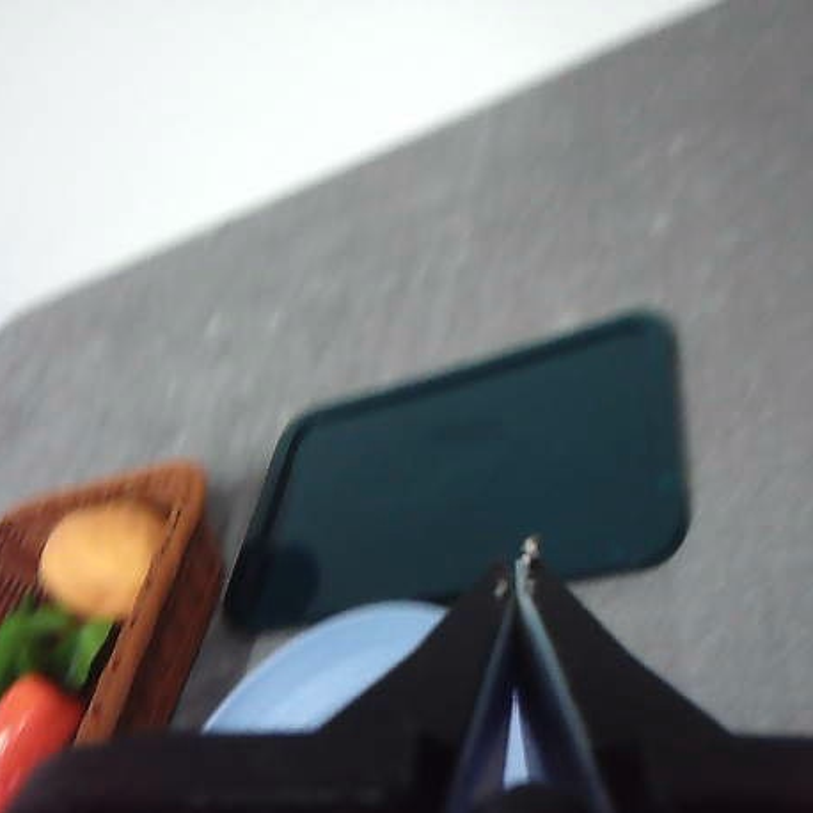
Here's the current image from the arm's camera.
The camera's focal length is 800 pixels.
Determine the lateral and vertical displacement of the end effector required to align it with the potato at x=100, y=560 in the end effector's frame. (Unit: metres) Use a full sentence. In the gripper's frame, pointing the fingers straight at the potato at x=100, y=560 calls for a shift of 0.221 m left and 0.150 m down.
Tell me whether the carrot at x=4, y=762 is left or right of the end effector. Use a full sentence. The side of the gripper that the carrot at x=4, y=762 is on is the left.
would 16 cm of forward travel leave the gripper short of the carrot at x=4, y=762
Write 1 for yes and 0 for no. 1
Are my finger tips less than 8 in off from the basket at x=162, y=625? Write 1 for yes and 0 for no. 0
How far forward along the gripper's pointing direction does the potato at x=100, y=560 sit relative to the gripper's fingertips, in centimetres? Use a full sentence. Measured along the approach axis, the fingertips are short of the potato at x=100, y=560 by 26.7 cm.
